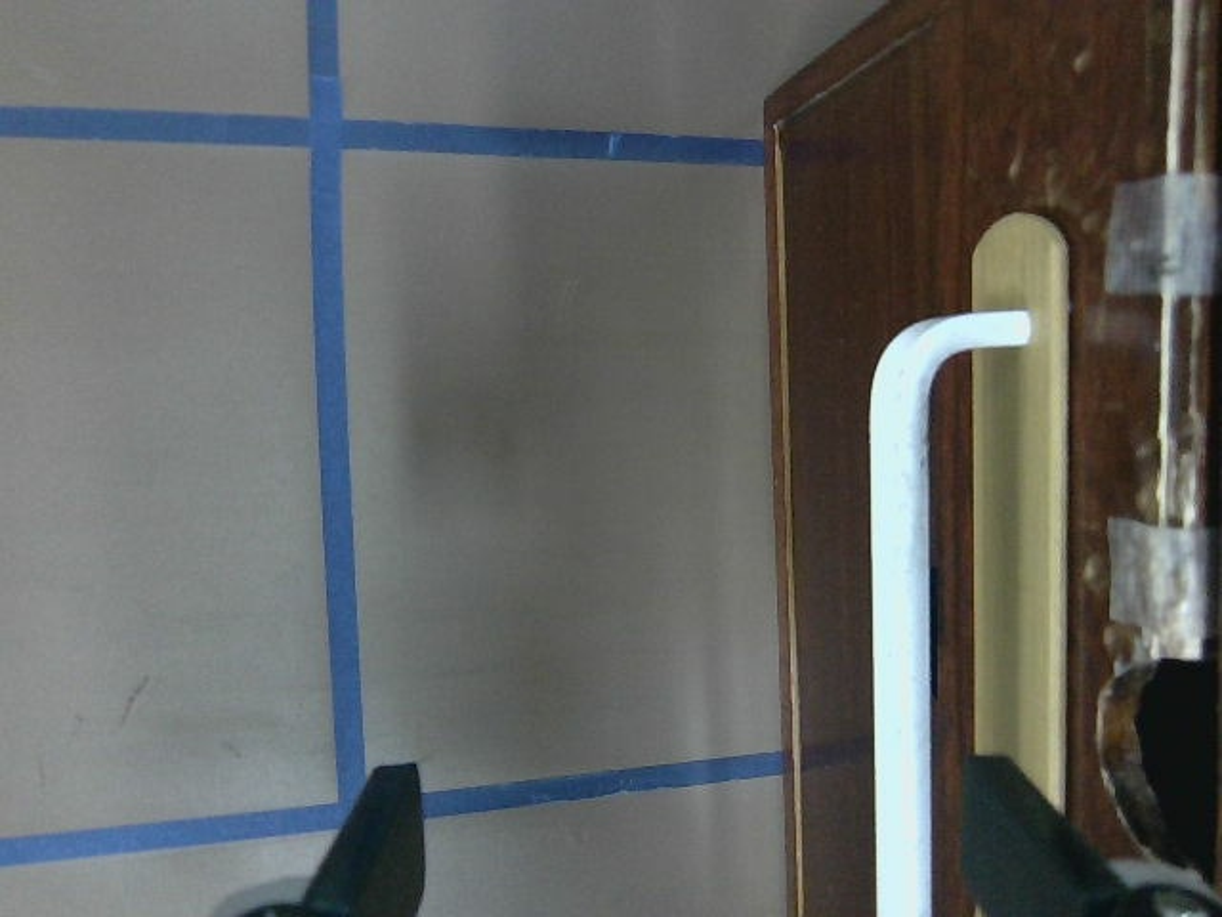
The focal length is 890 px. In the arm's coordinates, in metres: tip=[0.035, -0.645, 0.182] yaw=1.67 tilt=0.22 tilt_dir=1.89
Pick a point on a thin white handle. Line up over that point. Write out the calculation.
Thin white handle: pixel (909, 362)
Spot straight below the gripper: (552, 588)
Offset right in the picture ≈ 0.057 m
Offset up in the picture ≈ 0.076 m
Picture right, in the arm's axes = (cos(yaw), sin(yaw)) = (cos(1.67), sin(1.67)) = (-0.099, 0.995)
Picture up, in the arm's axes = (-sin(yaw), cos(yaw)) = (-0.995, -0.099)
Move = offset right × picture right + offset up × picture up = 0.057 × (-0.099, 0.995) + 0.076 × (-0.995, -0.099) = (-0.081, 0.049) m
Goal = tip + move = (0.035, -0.645) + (-0.081, 0.049) = (-0.046, -0.596) m
Distance to move = √((-0.081)² + 0.049²) = 0.095 m
Already lined up (within 0.02 m)? 0.095 ≥ 0.02, so no
